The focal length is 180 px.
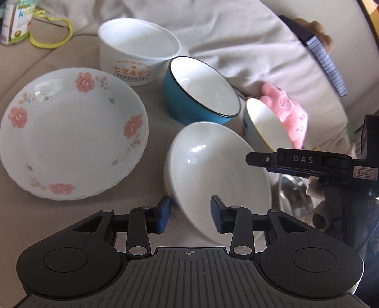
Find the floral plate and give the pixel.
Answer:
(71, 132)

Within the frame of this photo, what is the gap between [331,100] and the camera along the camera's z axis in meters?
0.54

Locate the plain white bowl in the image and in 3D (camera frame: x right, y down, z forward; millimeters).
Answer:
[217, 166], at (39, 14, 256)

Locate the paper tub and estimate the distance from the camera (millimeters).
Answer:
(138, 49), 304 millimeters

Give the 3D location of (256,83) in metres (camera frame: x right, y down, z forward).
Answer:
(0.208, -0.229, 0.496)

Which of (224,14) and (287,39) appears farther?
(287,39)

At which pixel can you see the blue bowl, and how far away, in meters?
(202,92), 0.325 meters

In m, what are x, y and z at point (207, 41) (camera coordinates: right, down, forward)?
(0.047, -0.310, 0.406)

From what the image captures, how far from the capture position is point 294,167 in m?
0.15

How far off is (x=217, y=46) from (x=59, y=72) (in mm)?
393

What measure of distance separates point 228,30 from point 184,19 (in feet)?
0.39

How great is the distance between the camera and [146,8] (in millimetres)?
323

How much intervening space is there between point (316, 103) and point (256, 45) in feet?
1.22

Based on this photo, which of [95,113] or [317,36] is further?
[317,36]

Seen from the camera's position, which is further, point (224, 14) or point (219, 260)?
point (224, 14)

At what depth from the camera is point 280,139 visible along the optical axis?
1.243 ft

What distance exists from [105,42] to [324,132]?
88.4cm

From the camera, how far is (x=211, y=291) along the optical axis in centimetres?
4.1

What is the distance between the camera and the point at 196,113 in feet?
0.80

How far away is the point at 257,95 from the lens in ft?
1.72

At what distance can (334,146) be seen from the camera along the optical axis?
643 millimetres
